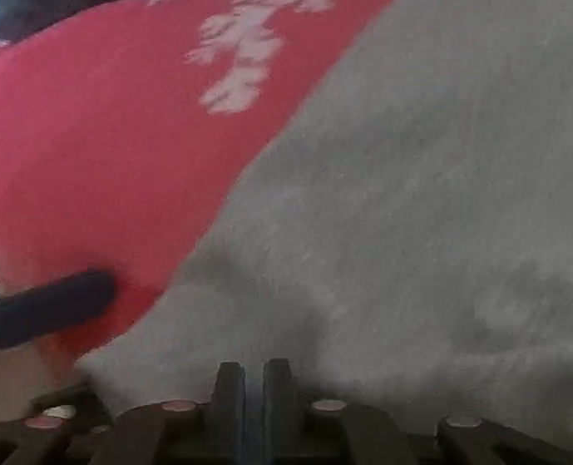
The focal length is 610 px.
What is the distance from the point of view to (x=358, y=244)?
177mm

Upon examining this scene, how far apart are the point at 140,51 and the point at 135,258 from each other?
0.15 meters

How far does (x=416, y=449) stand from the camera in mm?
83

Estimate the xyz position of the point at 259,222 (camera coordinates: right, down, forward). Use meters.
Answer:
(-0.008, -0.003, 0.190)

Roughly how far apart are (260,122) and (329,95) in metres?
0.04

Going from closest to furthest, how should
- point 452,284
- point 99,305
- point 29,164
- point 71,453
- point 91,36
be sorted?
point 71,453, point 452,284, point 99,305, point 29,164, point 91,36

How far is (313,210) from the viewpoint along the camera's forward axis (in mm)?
188

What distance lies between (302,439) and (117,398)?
73mm

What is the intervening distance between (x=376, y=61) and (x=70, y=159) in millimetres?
150

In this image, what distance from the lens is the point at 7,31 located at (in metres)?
0.40

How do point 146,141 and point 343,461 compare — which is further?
point 146,141

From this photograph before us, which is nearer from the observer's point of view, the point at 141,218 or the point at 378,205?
the point at 378,205

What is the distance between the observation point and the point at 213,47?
0.30 meters

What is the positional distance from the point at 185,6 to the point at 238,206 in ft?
0.67

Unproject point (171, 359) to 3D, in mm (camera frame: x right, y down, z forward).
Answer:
(-28, 31, 149)

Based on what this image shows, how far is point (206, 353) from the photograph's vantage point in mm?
149

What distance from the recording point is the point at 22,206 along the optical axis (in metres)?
0.27

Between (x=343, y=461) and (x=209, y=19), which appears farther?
(x=209, y=19)

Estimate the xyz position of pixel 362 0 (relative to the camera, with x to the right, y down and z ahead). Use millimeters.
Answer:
(39, -117, 298)

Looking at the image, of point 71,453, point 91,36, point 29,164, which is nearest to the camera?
point 71,453

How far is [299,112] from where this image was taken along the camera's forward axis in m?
0.22

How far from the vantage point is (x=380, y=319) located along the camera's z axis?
158mm
